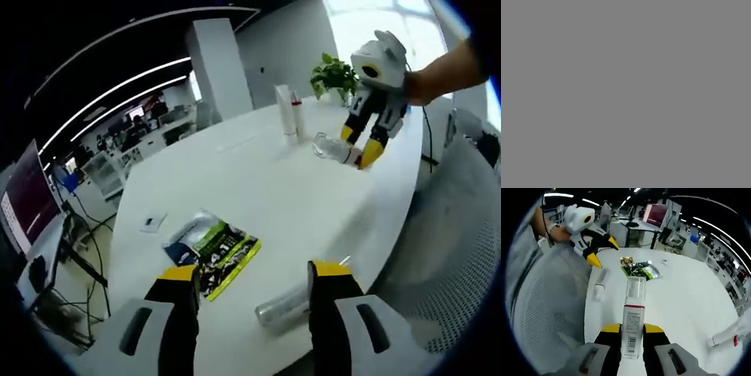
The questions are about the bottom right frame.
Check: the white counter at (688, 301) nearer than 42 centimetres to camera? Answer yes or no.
yes
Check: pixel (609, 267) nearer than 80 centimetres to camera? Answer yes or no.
yes
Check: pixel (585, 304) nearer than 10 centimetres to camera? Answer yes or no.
no
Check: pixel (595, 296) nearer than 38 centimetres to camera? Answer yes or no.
yes
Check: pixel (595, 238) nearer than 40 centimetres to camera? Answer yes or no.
yes
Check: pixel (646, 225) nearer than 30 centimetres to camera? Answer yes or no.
no
